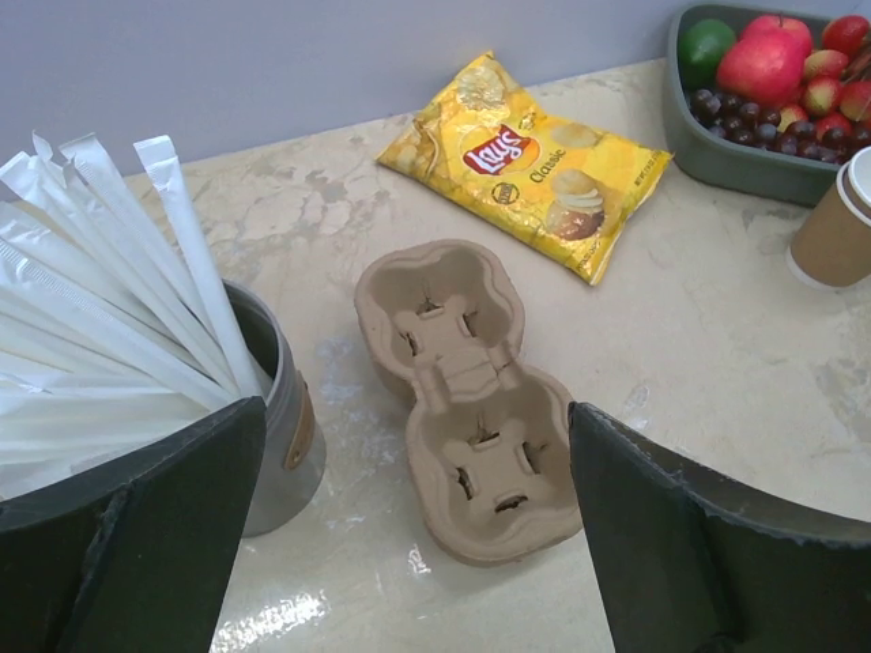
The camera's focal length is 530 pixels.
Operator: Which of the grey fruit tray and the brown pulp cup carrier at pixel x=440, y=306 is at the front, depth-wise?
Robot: the brown pulp cup carrier
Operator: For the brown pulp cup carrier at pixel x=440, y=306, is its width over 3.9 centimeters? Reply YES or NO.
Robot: YES
